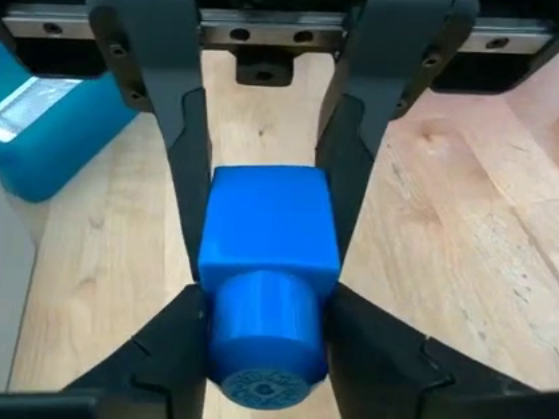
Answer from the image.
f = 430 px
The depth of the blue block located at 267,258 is 0.096 meters.
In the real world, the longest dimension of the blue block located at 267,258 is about 0.062 meters.
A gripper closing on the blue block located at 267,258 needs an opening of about 0.029 meters.
